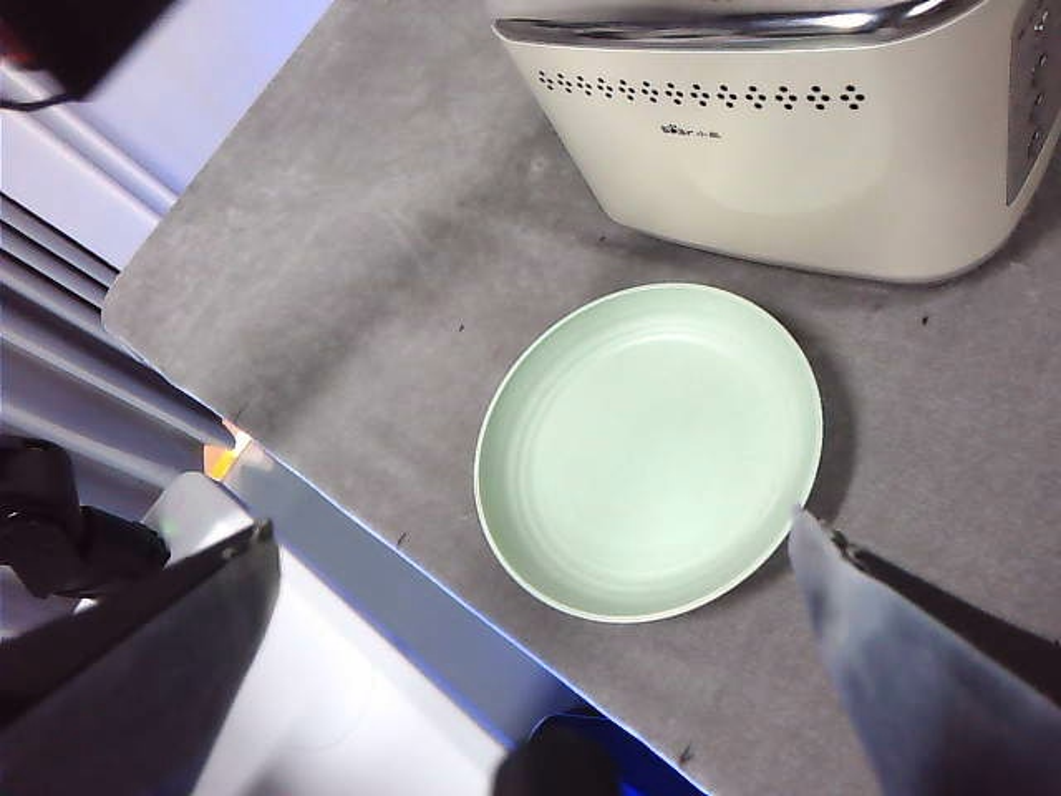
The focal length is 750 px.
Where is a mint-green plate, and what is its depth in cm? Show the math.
Pixel: (652, 450)
Edges: (557, 609), (737, 295)
Size in pixels = √((737 - 557)² + (609 - 295)²) = 362 px
Real size ≈ 19.6 cm
Depth = focal length × real size / size in pixels = 750 × 19.6 / 362 = 40.6 cm
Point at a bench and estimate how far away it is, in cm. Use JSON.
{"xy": [383, 251], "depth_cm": 62.2}
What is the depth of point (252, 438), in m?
0.589
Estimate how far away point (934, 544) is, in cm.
33.8
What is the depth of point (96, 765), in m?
0.083
